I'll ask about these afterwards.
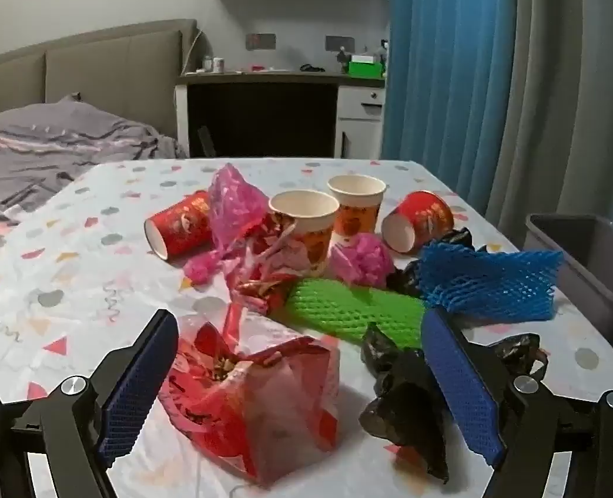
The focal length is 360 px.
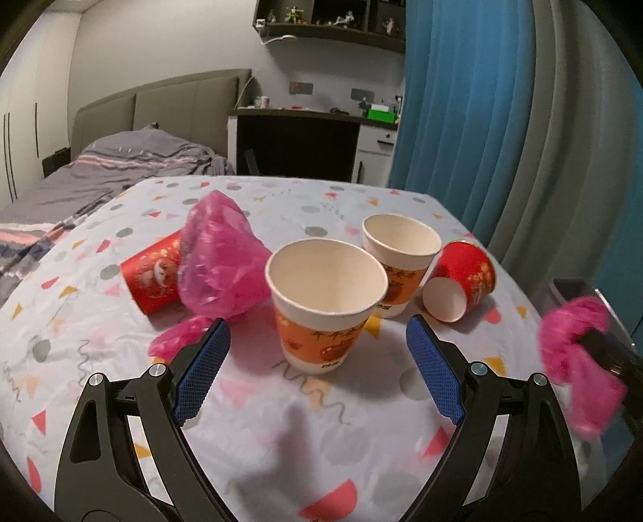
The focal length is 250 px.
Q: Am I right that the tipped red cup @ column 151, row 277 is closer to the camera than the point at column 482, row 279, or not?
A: yes
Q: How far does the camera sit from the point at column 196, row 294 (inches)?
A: 5.4 in
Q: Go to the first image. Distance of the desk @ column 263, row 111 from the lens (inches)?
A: 67.3 in
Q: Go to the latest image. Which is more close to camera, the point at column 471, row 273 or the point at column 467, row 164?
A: the point at column 471, row 273
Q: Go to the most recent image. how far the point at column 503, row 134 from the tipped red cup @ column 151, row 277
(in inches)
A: 28.2 in
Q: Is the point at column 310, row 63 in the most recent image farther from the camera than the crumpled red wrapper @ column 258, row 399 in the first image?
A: yes
